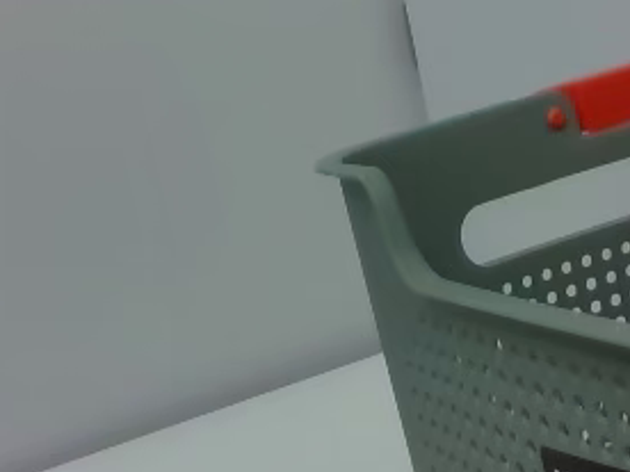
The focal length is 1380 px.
real distance the spot at <28, 147> to the spot at <131, 368>: 161 mm.
estimated 3D distance, the spot at <245, 450> to the spot at <567, 397>: 457 mm.
the spot at <245, 450> camera distance: 830 mm.
the spot at <28, 147> farther than the spot at <544, 160> by: 290 mm.
